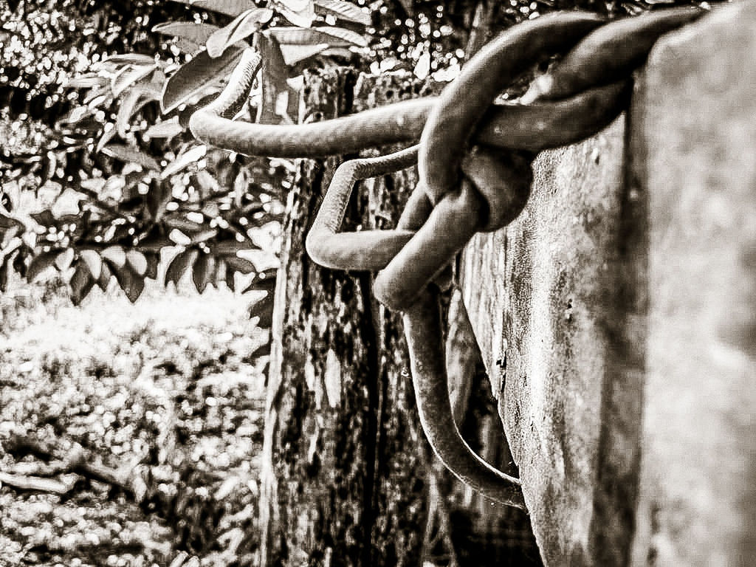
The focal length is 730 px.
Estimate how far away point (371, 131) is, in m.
0.198
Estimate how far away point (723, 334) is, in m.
0.131
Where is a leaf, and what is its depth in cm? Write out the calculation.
Pixel: (317, 36)
Edge pixels: (266, 32), (367, 40)
Size in the image = √((367 - 266)² + (40 - 32)²) = 101 px
Real size ≈ 9.0 cm
Depth = focal length × real size / size in the image = 730 × 9.0 / 101 = 65.0 cm
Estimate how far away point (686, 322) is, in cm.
14.0
